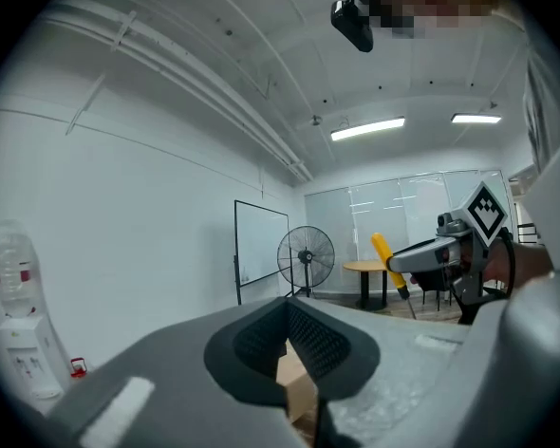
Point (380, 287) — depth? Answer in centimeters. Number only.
220

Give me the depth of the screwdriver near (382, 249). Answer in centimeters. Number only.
18

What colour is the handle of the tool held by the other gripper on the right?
Yellow-orange

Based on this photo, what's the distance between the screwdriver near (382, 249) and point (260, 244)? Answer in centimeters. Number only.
145

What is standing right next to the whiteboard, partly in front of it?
A large black fan is next to the whiteboard.

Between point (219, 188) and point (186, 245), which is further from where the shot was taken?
point (219, 188)

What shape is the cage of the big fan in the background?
Round

